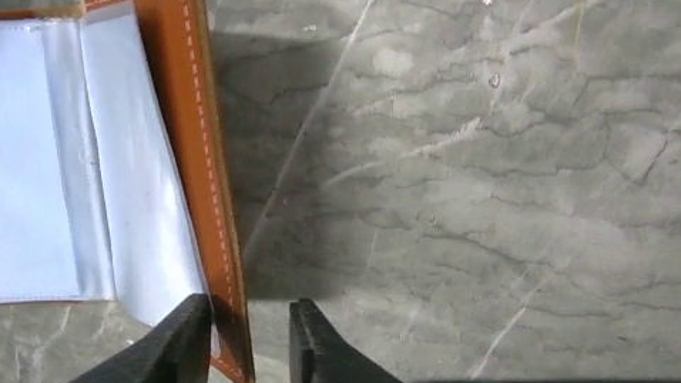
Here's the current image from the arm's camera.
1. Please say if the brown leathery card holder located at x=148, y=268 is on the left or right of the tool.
left
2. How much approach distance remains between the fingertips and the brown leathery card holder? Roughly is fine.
~17 millimeters
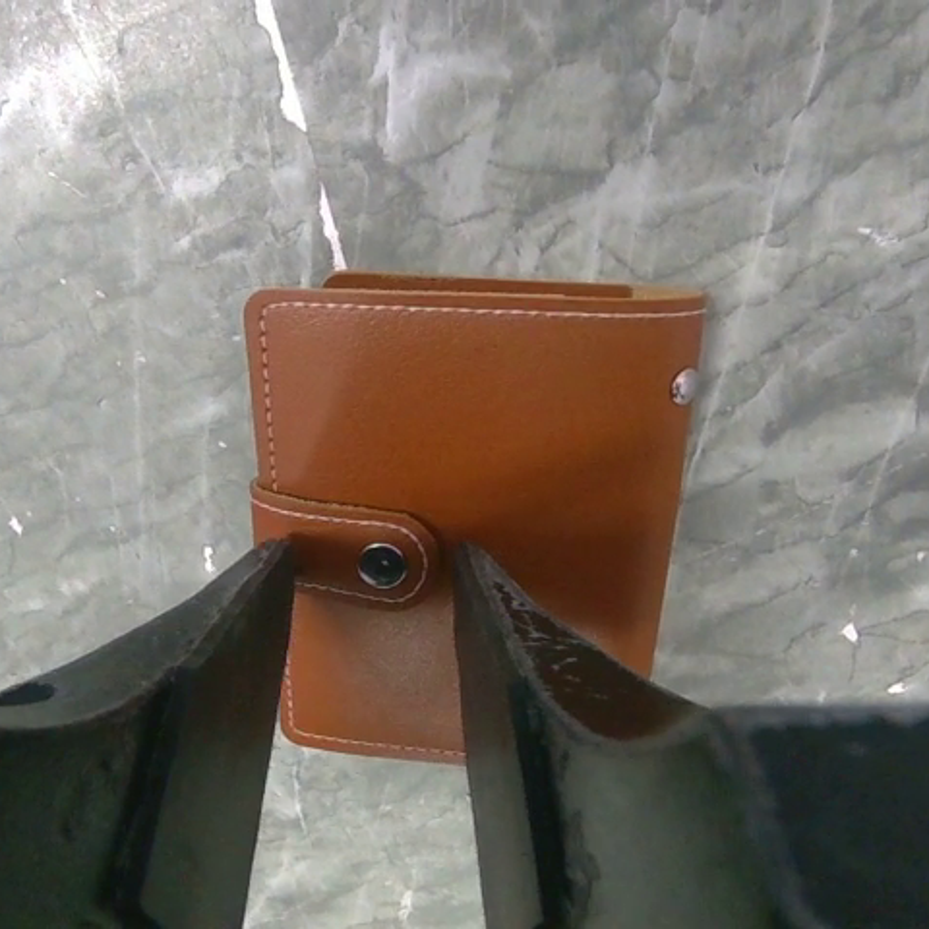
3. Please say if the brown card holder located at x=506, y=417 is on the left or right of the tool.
right
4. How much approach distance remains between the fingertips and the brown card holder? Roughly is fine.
~13 millimeters
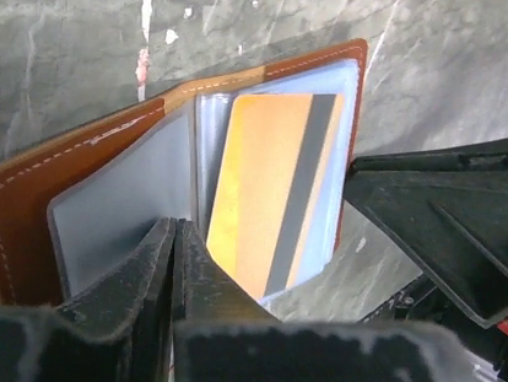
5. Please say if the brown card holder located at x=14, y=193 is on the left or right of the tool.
left
